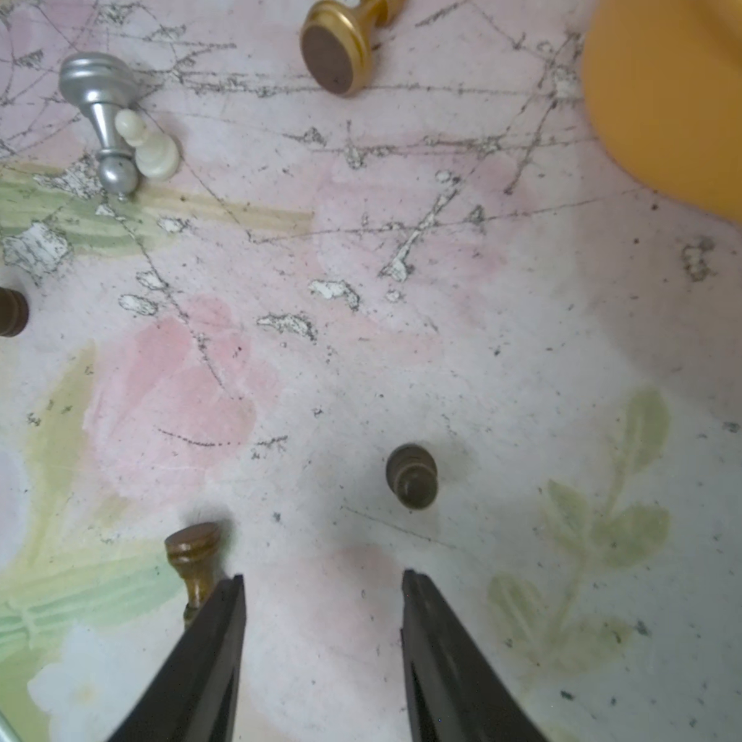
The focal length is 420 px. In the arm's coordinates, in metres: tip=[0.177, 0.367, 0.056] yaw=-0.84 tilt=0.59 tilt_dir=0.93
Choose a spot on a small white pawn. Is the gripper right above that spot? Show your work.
Small white pawn: at (156, 150)
Spot straight below the gripper: (334, 543)
Offset right in the image ≈ -0.063 m
Offset up in the image ≈ 0.125 m
Image right, in the arm's axes = (cos(yaw), sin(yaw)) = (cos(-0.84), sin(-0.84)) = (0.667, -0.745)
Image up, in the arm's axes = (-sin(yaw), cos(yaw)) = (0.745, 0.667)
Move = offset right × image right + offset up × image up = -0.063 × (0.667, -0.745) + 0.125 × (0.745, 0.667) = (0.051, 0.130) m
Goal = tip + move = (0.177, 0.367) + (0.051, 0.130) = (0.228, 0.497) m
Length of the move = √(0.051² + 0.130²) = 0.140 m
Lined up (within 0.02 m)? 0.140 ≥ 0.02, so no
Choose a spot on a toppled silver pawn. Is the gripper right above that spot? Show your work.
Toppled silver pawn: at (98, 88)
Spot straight below the gripper: (334, 543)
Offset right in the image ≈ -0.078 m
Offset up in the image ≈ 0.140 m
Image right, in the arm's axes = (cos(yaw), sin(yaw)) = (cos(-0.84), sin(-0.84)) = (0.667, -0.745)
Image up, in the arm's axes = (-sin(yaw), cos(yaw)) = (0.745, 0.667)
Move = offset right × image right + offset up × image up = -0.078 × (0.667, -0.745) + 0.140 × (0.745, 0.667) = (0.052, 0.151) m
Goal = tip + move = (0.177, 0.367) + (0.052, 0.151) = (0.229, 0.518) m
Length of the move = √(0.052² + 0.151²) = 0.160 m
Lined up (within 0.02 m)? 0.160 ≥ 0.02, so no
